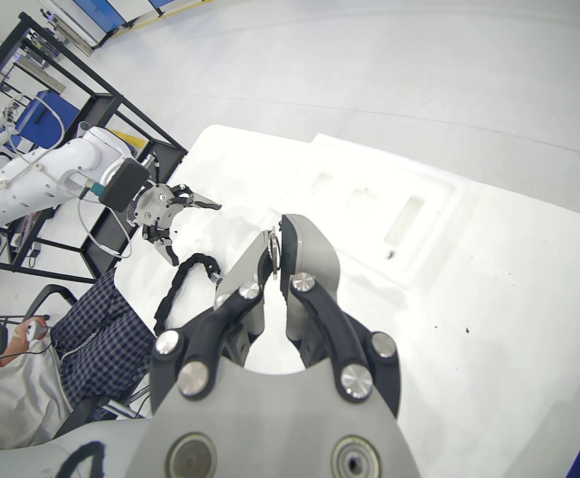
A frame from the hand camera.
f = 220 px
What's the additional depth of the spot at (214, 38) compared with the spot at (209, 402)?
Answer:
It's 220.4cm farther away.
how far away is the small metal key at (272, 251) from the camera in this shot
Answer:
Around 10.7cm.
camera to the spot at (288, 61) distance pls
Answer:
The spot at (288, 61) sits about 161.2cm away.
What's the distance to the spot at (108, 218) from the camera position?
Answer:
It's about 118.7cm away.
